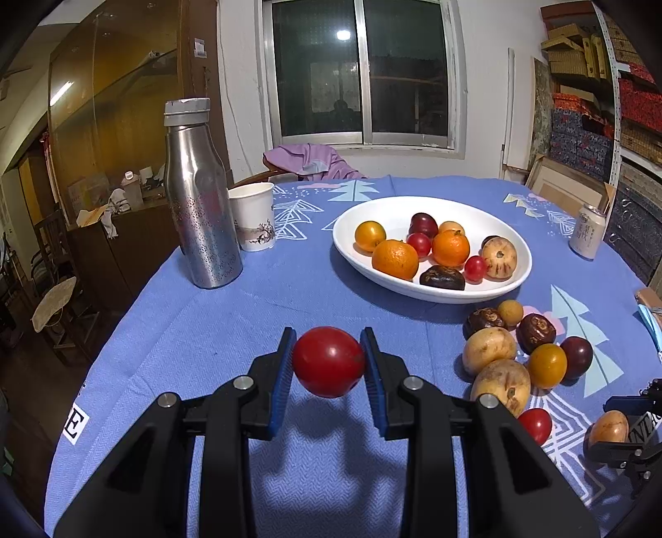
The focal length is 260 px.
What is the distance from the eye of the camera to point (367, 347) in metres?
0.104

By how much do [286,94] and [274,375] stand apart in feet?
5.292

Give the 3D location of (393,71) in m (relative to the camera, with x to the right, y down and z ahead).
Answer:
(0.389, -1.175, 1.105)

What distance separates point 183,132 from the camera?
0.635ft

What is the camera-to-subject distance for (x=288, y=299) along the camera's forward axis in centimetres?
25.8

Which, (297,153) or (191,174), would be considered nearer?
(191,174)

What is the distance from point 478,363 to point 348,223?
0.809 feet

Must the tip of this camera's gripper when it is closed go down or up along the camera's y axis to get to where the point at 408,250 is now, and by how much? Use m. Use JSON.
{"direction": "up", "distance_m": 0.056}

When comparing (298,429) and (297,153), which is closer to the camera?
(298,429)

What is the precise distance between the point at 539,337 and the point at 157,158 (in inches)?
62.71

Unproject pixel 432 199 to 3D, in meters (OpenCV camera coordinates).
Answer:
(0.176, -0.121, 0.386)

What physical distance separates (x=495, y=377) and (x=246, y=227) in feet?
1.047

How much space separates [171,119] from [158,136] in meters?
1.113

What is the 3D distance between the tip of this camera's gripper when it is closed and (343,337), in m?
0.028

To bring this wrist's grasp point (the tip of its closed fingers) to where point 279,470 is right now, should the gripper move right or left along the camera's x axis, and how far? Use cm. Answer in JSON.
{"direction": "left", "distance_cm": 2.9}

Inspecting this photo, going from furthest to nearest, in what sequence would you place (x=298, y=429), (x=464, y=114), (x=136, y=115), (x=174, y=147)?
1. (x=464, y=114)
2. (x=136, y=115)
3. (x=174, y=147)
4. (x=298, y=429)

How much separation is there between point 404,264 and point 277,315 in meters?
0.129

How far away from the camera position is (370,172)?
53.42 inches

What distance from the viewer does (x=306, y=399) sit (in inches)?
6.48

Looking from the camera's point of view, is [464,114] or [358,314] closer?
[358,314]

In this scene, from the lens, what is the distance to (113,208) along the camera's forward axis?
0.902 m

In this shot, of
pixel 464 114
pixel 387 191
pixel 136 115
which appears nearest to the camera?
pixel 387 191

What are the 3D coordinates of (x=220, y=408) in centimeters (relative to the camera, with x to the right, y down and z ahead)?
(-3.0, 3.9, 6.0)

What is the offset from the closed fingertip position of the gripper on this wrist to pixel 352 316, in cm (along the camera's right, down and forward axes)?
(2.4, 0.6, 10.4)

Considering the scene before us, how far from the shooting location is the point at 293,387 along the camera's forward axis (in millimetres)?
174

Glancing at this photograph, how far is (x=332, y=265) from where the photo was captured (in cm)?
30.5

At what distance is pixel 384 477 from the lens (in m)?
0.113
